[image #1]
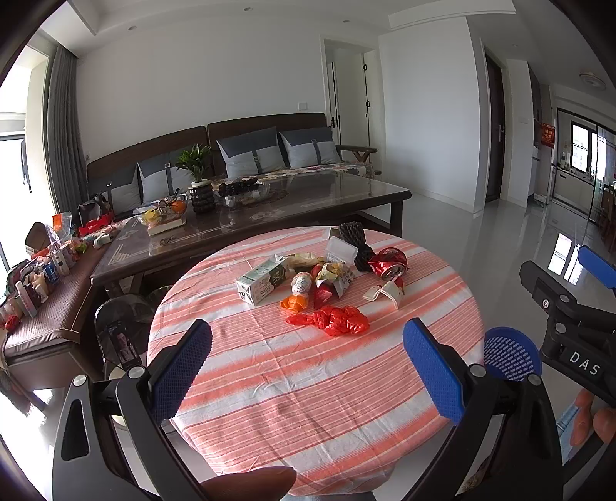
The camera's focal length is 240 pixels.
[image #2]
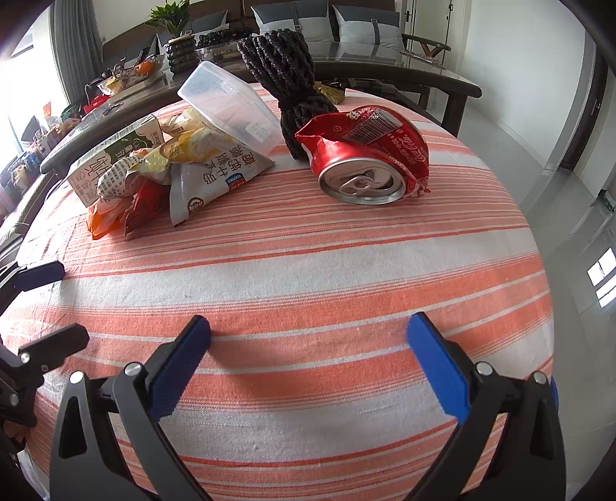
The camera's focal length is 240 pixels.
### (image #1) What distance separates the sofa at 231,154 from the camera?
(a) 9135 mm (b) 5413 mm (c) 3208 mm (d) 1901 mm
(d) 1901 mm

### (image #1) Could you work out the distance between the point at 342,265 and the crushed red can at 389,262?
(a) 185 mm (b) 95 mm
(b) 95 mm

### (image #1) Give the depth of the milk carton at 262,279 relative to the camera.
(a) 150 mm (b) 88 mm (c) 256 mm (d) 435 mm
(d) 435 mm

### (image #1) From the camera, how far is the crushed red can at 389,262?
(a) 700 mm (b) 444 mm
(b) 444 mm

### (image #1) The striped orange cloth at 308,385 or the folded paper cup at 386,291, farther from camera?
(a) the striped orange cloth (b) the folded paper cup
(b) the folded paper cup

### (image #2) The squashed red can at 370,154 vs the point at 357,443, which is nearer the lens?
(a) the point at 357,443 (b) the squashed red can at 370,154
(a) the point at 357,443

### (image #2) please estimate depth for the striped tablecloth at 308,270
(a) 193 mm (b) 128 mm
(b) 128 mm

